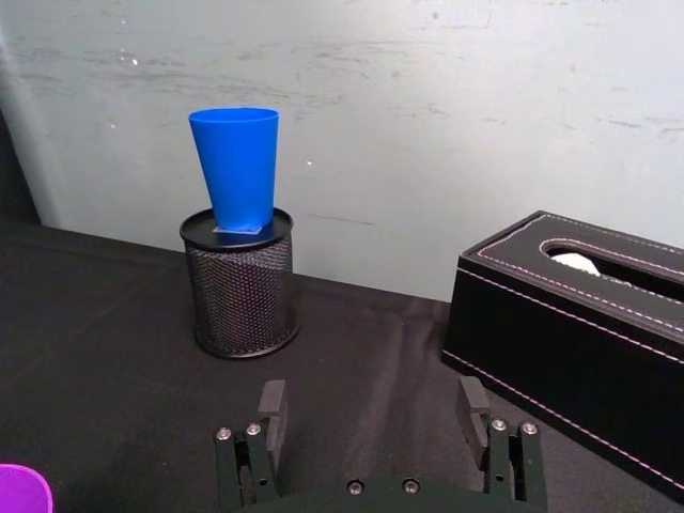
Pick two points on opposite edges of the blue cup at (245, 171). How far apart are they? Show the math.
Actual size ≈ 4.9 cm
Edge pixels: (203, 171), (274, 171)
Size in the image = 274 − 203 = 71 px
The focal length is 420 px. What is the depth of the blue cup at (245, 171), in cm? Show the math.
Distance = focal length × actual size ÷ size in the image = 420 × 4.9 ÷ 71 = 29.0 cm
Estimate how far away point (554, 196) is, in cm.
56.5
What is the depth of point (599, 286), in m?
0.247
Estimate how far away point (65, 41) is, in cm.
74.1
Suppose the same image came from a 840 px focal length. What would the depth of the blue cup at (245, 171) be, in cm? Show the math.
Distance = focal length × actual size ÷ size in the image = 840 × 4.9 ÷ 71 = 58.0 cm
